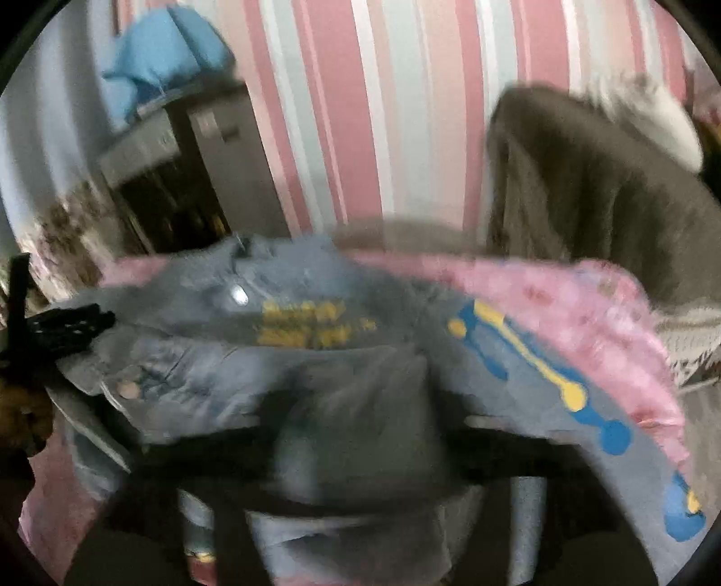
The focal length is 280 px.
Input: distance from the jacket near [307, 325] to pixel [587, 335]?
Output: 273 millimetres
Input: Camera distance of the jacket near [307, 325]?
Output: 253 millimetres
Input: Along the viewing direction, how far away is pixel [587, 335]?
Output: 200 millimetres
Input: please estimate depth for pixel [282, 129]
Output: 664 millimetres
